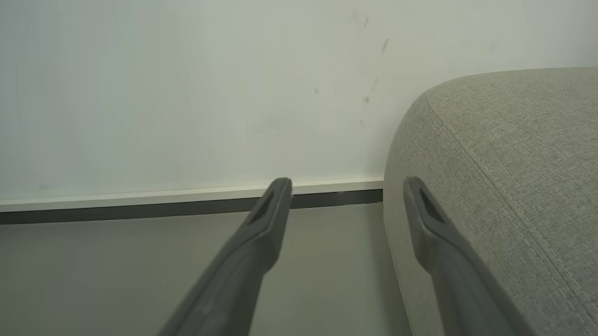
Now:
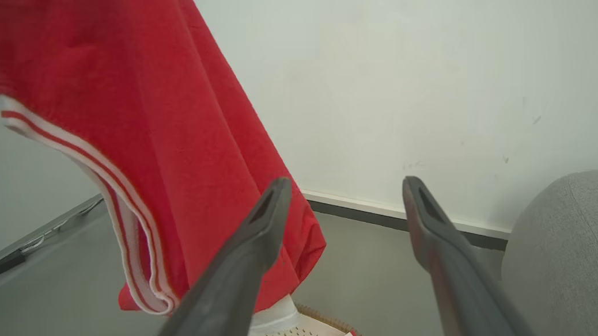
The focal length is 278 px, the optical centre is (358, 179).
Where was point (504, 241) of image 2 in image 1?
[380, 191]
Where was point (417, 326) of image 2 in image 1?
[302, 319]
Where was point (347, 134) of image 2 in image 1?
[154, 96]
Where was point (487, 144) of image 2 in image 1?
[337, 78]
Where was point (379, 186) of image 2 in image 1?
[226, 160]
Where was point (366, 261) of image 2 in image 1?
hidden
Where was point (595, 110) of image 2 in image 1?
[440, 17]
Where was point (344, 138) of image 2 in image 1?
[153, 102]
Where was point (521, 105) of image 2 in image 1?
[362, 21]
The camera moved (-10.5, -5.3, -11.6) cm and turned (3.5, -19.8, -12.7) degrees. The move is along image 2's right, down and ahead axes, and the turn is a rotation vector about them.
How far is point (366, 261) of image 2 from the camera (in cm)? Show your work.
In image 1: hidden, so can't triangulate
Estimated depth ≈ 68.3 cm
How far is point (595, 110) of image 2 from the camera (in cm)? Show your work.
In image 1: (440, 17)
Lens distortion: too large to triangulate
Estimated depth ≈ 47.4 cm
